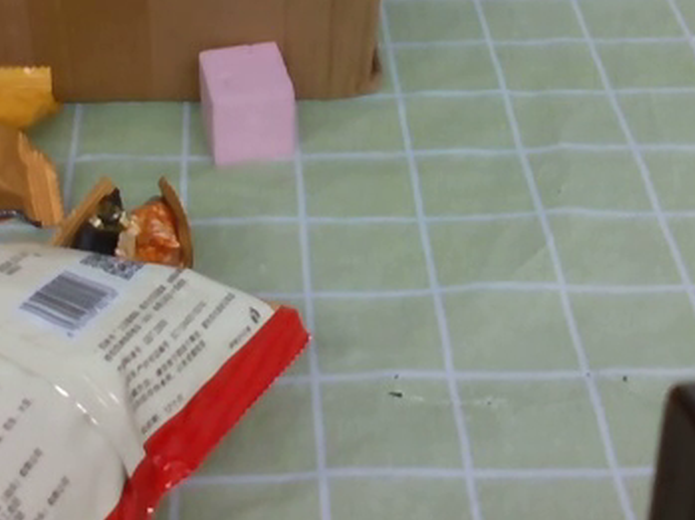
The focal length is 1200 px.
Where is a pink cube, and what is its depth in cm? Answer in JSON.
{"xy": [245, 86], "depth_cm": 51.2}
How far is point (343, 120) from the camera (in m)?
0.55
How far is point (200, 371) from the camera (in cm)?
38.2
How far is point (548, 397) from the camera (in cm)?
43.4
